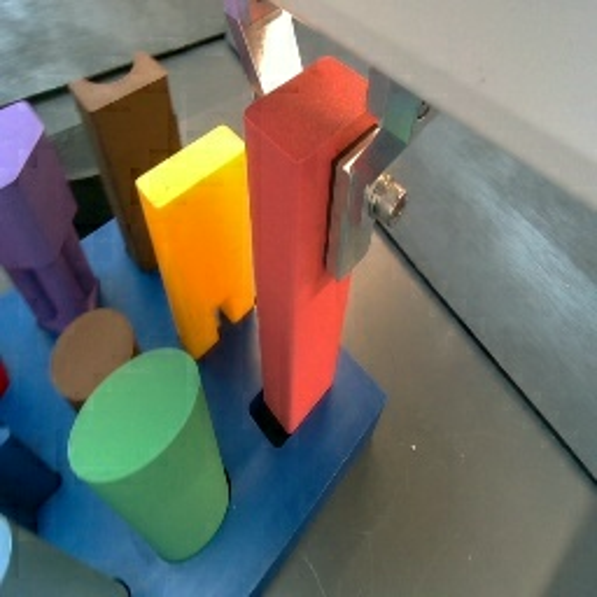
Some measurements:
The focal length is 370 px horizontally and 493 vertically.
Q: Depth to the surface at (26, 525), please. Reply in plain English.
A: The surface at (26, 525) sits 181 mm from the camera.
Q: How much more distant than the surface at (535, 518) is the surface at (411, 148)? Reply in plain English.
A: The surface at (411, 148) is more remote from the camera than the surface at (535, 518) by 112 mm.
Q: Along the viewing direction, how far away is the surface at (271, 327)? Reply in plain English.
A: The z-distance from the camera to the surface at (271, 327) is 170 mm.
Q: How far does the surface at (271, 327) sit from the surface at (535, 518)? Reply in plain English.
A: The direct distance between the surface at (535, 518) and the surface at (271, 327) works out to 219 mm.
